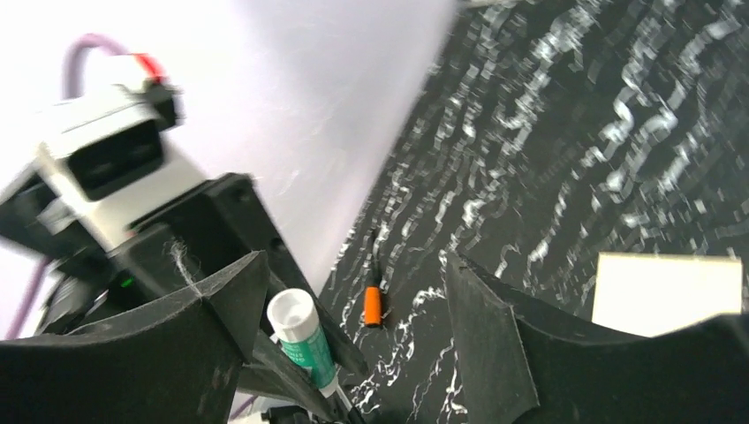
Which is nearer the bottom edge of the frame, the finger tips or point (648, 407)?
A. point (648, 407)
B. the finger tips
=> A.
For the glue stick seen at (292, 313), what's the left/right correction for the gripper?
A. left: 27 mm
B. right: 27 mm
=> A.
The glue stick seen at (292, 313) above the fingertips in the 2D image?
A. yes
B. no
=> B.
